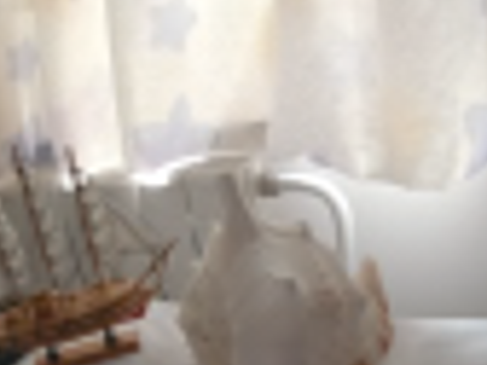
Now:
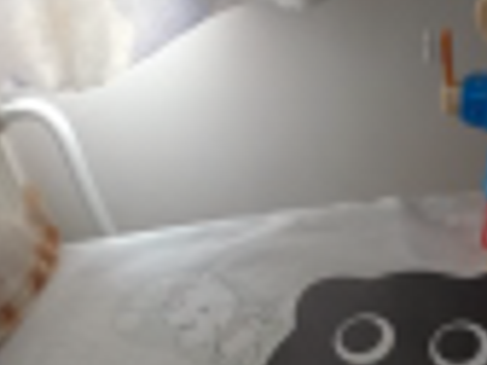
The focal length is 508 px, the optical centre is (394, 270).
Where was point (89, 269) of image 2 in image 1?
[435, 342]
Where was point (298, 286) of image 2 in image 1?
out of view
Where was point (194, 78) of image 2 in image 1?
[470, 196]
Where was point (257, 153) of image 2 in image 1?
out of view
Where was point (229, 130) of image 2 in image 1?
out of view
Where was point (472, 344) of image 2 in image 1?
out of view
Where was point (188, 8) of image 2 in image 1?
out of view
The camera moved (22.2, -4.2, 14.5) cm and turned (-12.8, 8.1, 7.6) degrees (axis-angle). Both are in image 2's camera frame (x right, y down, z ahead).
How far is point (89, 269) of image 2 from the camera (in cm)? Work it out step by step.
Same point in image 1: (435, 342)
Lens distortion: too large to triangulate
Depth ~ 36.5 cm
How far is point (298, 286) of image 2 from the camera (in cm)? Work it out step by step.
Same point in image 1: out of view, so can't triangulate
Depth ~ 33.7 cm
